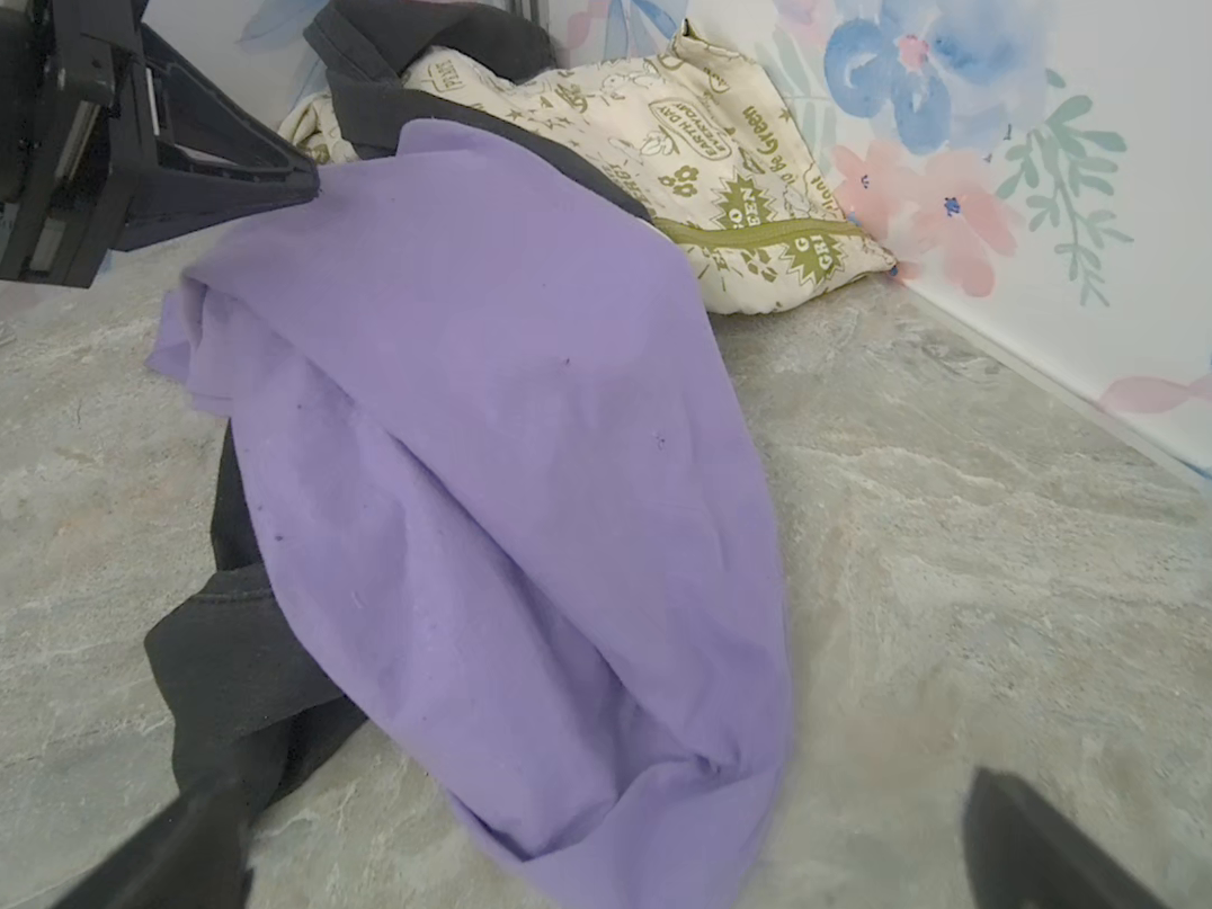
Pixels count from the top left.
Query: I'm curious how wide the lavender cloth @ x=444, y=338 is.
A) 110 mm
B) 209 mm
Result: B) 209 mm
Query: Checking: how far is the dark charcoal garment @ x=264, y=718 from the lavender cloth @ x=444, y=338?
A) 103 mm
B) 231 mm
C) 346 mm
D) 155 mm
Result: D) 155 mm
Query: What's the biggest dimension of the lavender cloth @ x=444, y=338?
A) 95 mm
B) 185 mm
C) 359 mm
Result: C) 359 mm
